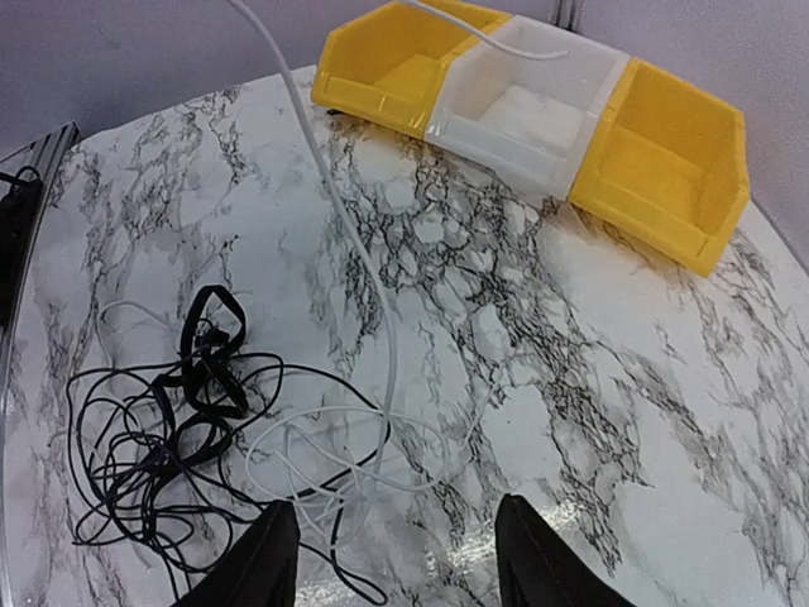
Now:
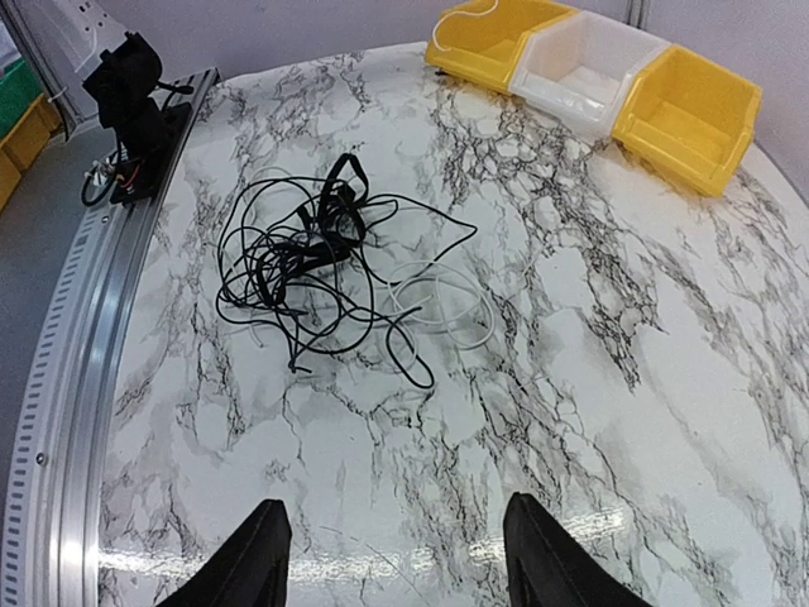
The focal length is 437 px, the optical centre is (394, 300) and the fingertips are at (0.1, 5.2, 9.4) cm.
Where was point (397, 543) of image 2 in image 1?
out of view
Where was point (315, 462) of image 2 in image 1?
out of view
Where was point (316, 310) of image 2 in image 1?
[204, 519]
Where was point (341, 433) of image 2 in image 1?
out of view
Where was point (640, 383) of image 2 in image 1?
[621, 563]
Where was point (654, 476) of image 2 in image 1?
out of view
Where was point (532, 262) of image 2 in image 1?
[477, 419]
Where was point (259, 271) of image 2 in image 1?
[122, 475]
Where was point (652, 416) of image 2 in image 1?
[636, 596]
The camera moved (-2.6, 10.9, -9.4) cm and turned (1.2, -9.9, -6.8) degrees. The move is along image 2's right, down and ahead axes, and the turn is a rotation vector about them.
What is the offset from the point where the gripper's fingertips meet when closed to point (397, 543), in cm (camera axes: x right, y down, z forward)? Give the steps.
In image 1: out of view, so can't triangulate
Estimated depth ~ 22.4 cm
Right of the camera ~ 0.2 cm
Down from the camera ~ 13.9 cm
From the fingertips = (right, down, depth) - fingertips = (0.2, 13.9, 22.4) - (0.1, 5.2, 9.4) = (0.1, 8.7, 13.0) cm
Would closing now pinch that exact spot? no
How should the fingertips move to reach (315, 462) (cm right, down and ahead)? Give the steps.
In image 1: out of view, so can't triangulate
Estimated depth ~ 25.6 cm
Right of the camera ~ -4.9 cm
Down from the camera ~ 10.0 cm
From the fingertips = (right, down, depth) - fingertips = (-4.9, 10.0, 25.6) - (0.1, 5.2, 9.4) = (-5.0, 4.8, 16.2) cm
Would closing now pinch that exact spot? no
